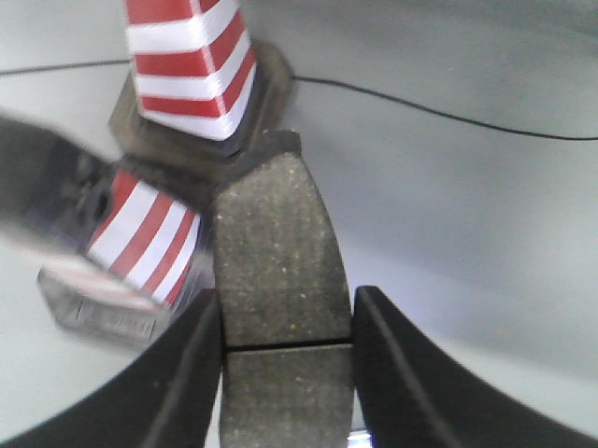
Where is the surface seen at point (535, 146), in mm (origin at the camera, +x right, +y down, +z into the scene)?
(623, -154, 1187)

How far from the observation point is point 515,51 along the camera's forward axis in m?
1.25

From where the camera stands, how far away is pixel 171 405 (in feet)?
0.28

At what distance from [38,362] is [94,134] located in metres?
0.53

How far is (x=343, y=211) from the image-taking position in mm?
1123

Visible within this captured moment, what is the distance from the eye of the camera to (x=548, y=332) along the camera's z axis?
3.338ft

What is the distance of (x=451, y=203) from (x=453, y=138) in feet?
0.58

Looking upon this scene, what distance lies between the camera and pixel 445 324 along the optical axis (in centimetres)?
101.8

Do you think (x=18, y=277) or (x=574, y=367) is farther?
(x=18, y=277)

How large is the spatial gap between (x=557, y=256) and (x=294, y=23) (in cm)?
87.1

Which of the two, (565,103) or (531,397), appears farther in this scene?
(565,103)

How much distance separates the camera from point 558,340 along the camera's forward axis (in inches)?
39.68

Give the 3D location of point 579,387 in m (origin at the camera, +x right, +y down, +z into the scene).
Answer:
(0.594, 0.374, 0.958)

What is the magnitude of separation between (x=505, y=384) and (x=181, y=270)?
741mm

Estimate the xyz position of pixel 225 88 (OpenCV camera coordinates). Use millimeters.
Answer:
(-126, -228, 890)

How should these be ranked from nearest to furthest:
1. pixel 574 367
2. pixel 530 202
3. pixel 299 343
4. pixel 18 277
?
pixel 299 343, pixel 574 367, pixel 18 277, pixel 530 202

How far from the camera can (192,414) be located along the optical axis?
9.8 cm

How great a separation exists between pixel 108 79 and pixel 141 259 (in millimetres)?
615

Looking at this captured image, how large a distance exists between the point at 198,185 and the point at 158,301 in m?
0.32

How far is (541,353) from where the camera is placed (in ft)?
3.28

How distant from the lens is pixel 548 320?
1029 mm

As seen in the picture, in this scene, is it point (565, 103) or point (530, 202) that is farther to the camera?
point (565, 103)

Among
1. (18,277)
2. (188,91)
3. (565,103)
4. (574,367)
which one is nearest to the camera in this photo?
(188,91)
